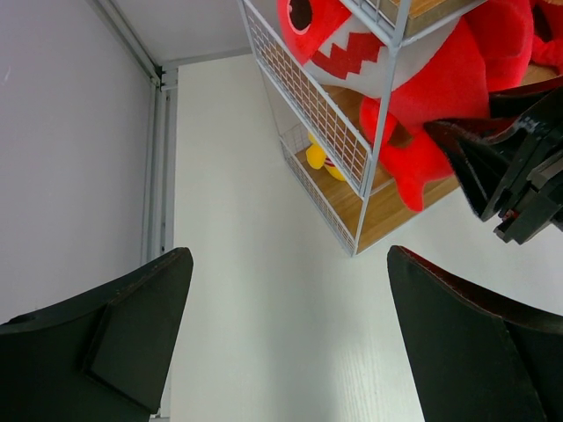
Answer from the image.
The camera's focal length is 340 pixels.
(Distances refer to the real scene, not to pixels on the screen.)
How long would a straight line from point x=146, y=409 to point x=155, y=294 be?
Straight line: 35 millimeters.
Range to point x=155, y=294?
Roughly 111 millimeters.
How distant is point x=228, y=268 from point x=196, y=183?
It's about 162 millimeters.
What is the Euclidean distance between point x=256, y=287 and point x=370, y=342?
Straight line: 181 millimeters.
What's the distance to point x=146, y=409 from the camera position?
Estimated at 105 millimeters.
